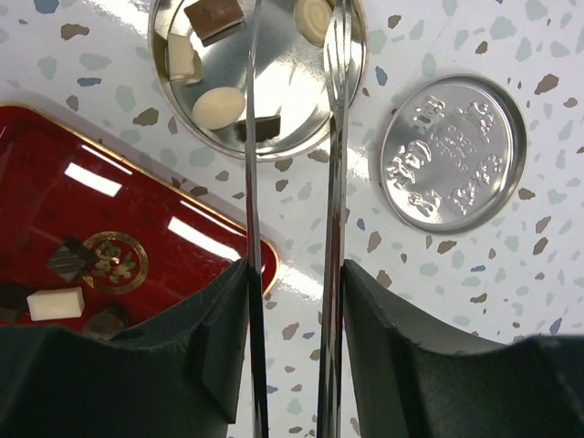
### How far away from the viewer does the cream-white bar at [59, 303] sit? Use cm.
The distance from the camera to the cream-white bar at [59, 303] is 27.8 cm.

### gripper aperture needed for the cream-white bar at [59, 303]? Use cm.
For the cream-white bar at [59, 303], the width is 2.4 cm.

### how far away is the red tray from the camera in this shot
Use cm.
From the lens, the red tray is about 27.4 cm away.

